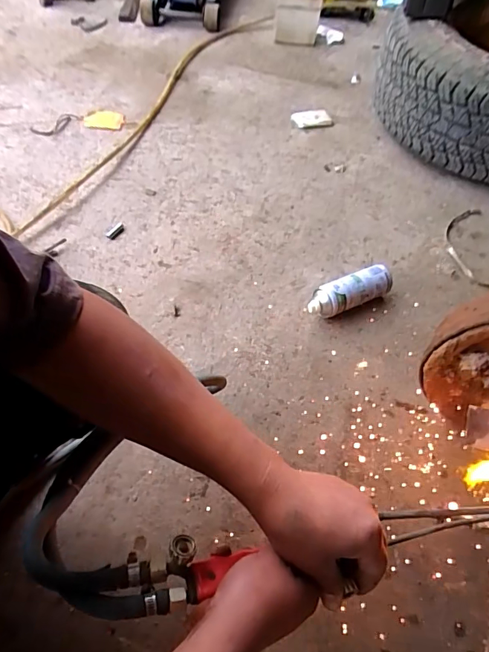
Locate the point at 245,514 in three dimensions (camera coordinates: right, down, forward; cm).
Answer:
(0.1, 30.9, 65.7)

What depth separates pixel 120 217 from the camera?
41.89 inches

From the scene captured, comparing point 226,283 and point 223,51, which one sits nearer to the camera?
point 226,283

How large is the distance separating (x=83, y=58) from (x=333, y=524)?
1.62 m

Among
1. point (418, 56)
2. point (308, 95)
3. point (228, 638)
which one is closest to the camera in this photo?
point (228, 638)

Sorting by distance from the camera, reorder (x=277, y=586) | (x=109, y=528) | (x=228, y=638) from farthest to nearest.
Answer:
(x=109, y=528) > (x=277, y=586) > (x=228, y=638)

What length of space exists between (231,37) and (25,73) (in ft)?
2.18

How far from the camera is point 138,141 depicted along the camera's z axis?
4.065 feet

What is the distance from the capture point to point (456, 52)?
1.03 m

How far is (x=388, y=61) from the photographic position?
117.3 centimetres

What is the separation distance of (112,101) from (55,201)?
0.44 meters

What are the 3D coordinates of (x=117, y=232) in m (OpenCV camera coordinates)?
(-0.292, -0.199, 1.030)

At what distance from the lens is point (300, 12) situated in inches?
59.39

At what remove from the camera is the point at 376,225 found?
108.3 cm

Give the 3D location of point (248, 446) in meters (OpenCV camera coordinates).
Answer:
(0.003, 0.100, 0.335)

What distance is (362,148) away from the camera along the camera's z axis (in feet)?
4.09

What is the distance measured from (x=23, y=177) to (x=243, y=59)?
0.81 metres

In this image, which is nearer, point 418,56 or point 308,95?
point 418,56

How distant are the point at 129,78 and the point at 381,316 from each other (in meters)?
1.07

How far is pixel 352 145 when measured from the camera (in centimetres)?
125.8

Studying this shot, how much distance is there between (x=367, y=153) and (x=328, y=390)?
0.73m

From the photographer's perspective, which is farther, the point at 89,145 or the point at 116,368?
the point at 89,145

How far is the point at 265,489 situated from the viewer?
0.32m
